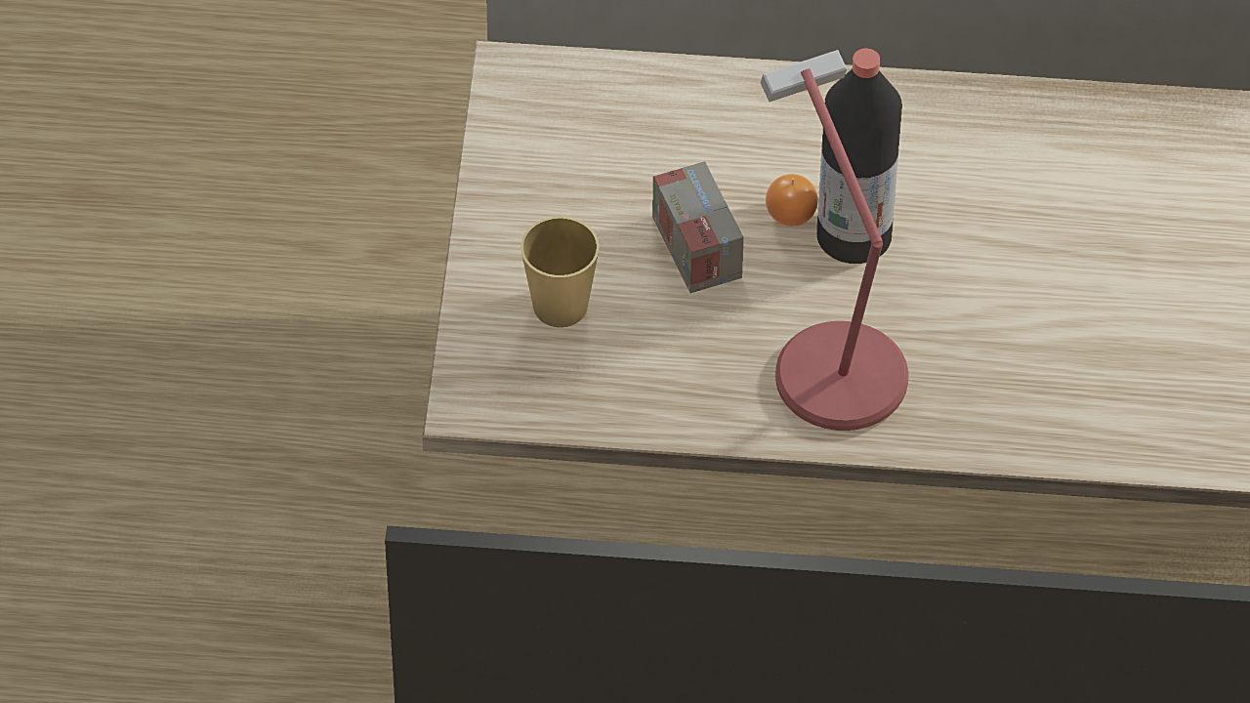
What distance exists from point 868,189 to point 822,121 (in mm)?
271

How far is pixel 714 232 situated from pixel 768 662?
1.731 feet

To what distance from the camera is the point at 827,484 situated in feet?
20.503

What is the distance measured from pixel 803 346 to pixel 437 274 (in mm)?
1218

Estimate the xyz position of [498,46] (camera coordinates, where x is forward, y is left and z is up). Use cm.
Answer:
(564.2, 15.2, 36.8)

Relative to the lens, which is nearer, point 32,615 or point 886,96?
point 886,96

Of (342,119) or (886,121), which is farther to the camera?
(342,119)

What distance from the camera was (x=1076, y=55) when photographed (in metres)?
5.880

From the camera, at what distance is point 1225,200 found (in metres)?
5.501

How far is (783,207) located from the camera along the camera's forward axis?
543.4cm

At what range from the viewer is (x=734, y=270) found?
5409 millimetres

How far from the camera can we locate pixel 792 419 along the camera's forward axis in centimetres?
530.1

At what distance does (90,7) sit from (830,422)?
6.175 ft

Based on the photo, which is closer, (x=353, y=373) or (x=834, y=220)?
(x=834, y=220)

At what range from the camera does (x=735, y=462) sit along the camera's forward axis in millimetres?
5275

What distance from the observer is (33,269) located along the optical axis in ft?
21.216

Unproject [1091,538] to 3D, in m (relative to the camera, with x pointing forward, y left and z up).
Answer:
(6.198, -0.617, -0.247)
